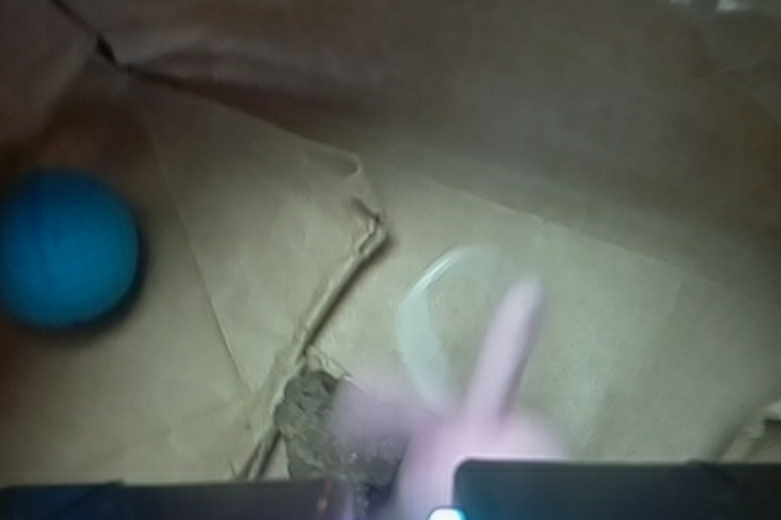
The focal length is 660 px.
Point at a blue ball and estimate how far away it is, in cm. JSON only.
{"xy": [59, 247], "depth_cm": 15.6}
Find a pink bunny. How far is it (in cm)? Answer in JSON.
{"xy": [493, 369], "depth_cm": 17.3}
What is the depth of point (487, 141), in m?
0.18
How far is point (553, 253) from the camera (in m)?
0.18
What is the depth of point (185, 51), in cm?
18.3
